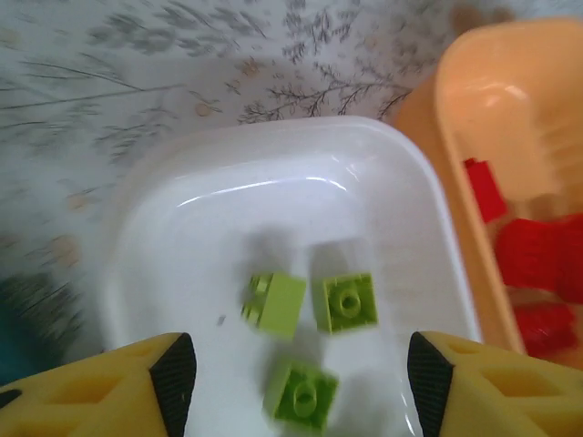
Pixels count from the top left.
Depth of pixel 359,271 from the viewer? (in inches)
Roughly 9.1 in.
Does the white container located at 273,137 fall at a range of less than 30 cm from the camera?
Yes.
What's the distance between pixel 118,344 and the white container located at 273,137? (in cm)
My estimate is 13.6 cm.
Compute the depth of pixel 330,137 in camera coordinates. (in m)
Roughly 0.181 m from the viewpoint.
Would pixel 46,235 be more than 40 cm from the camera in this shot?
No.
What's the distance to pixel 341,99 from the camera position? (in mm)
Close to 247 mm.
